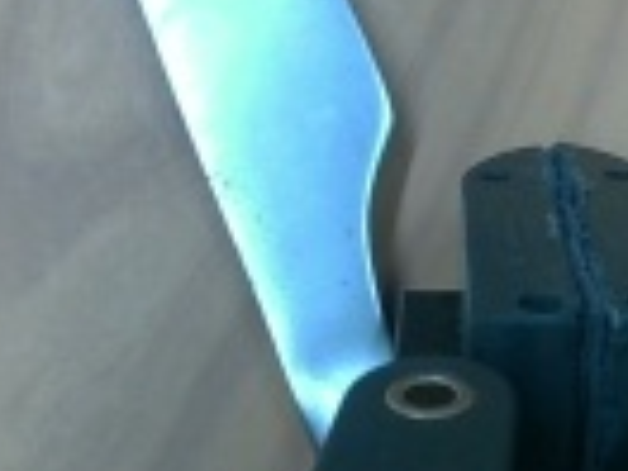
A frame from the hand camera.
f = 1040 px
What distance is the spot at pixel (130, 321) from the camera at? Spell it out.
Twelve centimetres.
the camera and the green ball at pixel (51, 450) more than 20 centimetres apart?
No green ball visible.
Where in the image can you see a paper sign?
Paper sign not visible.
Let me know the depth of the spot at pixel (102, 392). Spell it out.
Twelve centimetres.
